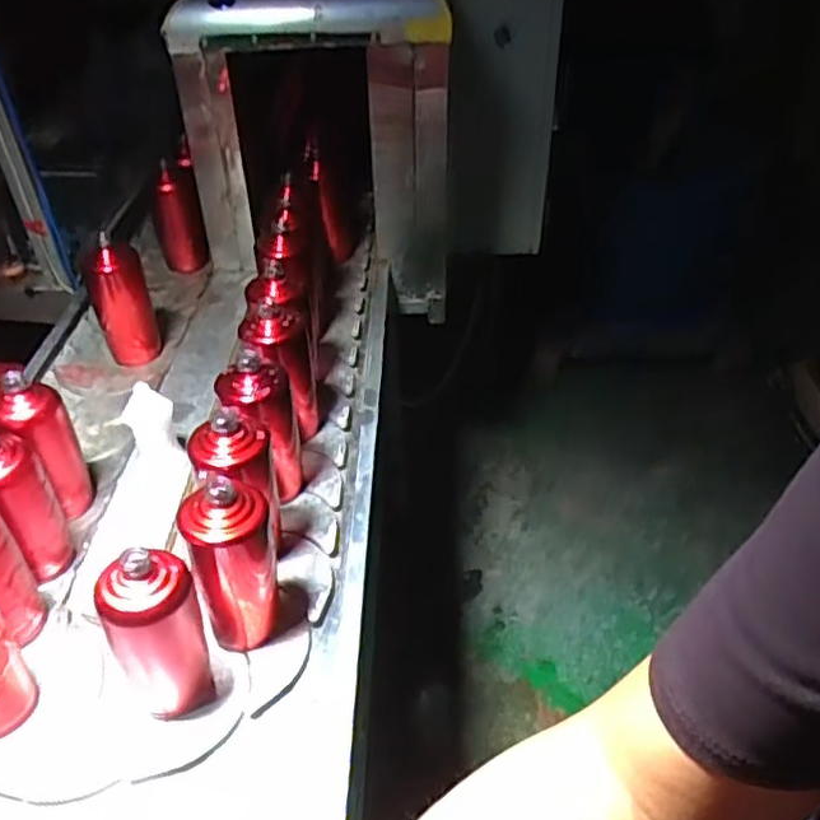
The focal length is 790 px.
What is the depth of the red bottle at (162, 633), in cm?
72.5
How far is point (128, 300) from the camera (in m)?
1.19
